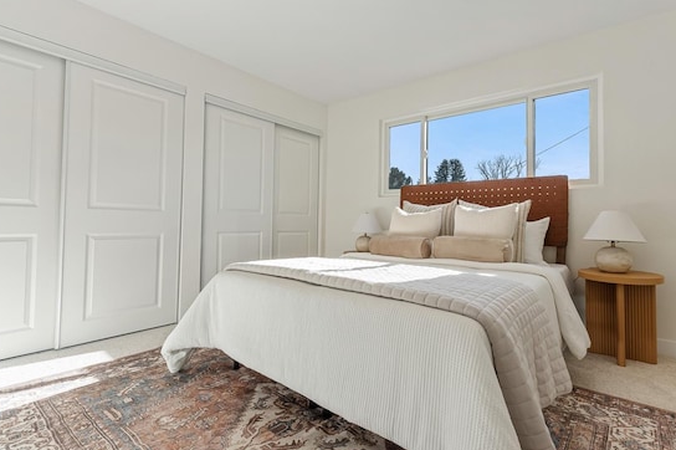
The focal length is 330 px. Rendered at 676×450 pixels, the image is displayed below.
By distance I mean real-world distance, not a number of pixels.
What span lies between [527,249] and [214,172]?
9.22 feet

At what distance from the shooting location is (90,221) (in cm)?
249

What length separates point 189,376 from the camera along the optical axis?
1.92m

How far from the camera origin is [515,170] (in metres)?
2.93

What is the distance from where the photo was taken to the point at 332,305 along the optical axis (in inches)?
51.9

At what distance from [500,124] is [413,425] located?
2.88m

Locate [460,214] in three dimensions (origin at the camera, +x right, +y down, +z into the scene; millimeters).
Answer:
(989, -88, 2594)

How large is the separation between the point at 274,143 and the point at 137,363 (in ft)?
8.03

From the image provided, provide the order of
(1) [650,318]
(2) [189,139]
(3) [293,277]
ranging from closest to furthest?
1. (3) [293,277]
2. (1) [650,318]
3. (2) [189,139]

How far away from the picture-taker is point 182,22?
2.60 m

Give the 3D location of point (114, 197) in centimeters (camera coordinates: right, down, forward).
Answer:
(-167, -22, 261)

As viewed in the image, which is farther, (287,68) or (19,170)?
(287,68)

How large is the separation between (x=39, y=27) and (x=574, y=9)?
11.8 feet

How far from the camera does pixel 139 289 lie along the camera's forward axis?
9.07 feet

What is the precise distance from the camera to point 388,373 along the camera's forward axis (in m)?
1.10

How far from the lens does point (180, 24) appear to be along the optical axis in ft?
8.58

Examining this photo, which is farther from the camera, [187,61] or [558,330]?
[187,61]

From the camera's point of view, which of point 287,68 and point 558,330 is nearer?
point 558,330

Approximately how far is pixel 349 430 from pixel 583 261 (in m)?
2.24

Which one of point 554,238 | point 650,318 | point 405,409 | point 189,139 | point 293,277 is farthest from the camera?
point 189,139

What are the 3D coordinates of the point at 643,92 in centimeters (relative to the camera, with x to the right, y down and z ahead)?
(222, -96, 223)

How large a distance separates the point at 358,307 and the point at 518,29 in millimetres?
2544

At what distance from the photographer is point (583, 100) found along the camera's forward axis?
2.56 meters
